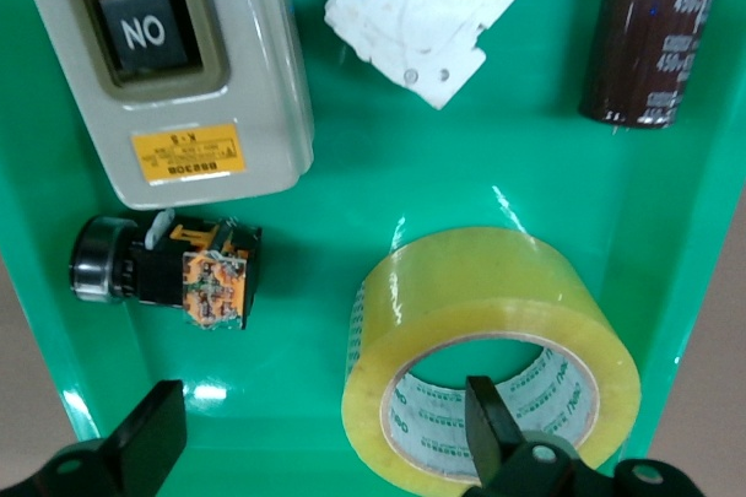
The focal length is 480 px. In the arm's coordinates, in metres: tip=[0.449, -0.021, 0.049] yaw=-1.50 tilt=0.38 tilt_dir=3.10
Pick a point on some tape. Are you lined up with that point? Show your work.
Tape: at (477, 282)
Spot straight below the gripper: (339, 289)
Offset right in the picture ≈ 0.053 m
Offset up in the picture ≈ 0.029 m
Picture right, in the arm's axes = (cos(yaw), sin(yaw)) = (cos(-1.50), sin(-1.50)) = (0.071, -0.997)
Picture up, in the arm's axes = (-sin(yaw), cos(yaw)) = (0.997, 0.071)
Move = offset right · picture right + offset up · picture up = 0.053 · (0.071, -0.997) + 0.029 · (0.997, 0.071) = (0.033, -0.051) m
New position = tip + move = (0.449, -0.021) + (0.033, -0.051) = (0.482, -0.072) m
Length of the move = √(0.033² + (-0.051)²) = 0.061 m
Lined up (within 0.02 m)? 0.061 ≥ 0.02, so no
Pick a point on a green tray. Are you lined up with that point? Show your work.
Green tray: at (636, 205)
Spot straight below the gripper: (339, 289)
Offset right in the picture ≈ 0.119 m
Offset up in the picture ≈ 0.045 m
Picture right, in the arm's axes = (cos(yaw), sin(yaw)) = (cos(-1.50), sin(-1.50)) = (0.071, -0.997)
Picture up, in the arm's axes = (-sin(yaw), cos(yaw)) = (0.997, 0.071)
Move = offset right · picture right + offset up · picture up = 0.119 · (0.071, -0.997) + 0.045 · (0.997, 0.071) = (0.053, -0.115) m
New position = tip + move = (0.449, -0.021) + (0.053, -0.115) = (0.502, -0.136) m
Length of the move = √(0.053² + (-0.115)²) = 0.127 m
Lined up (within 0.02 m)? 0.127 ≥ 0.02, so no
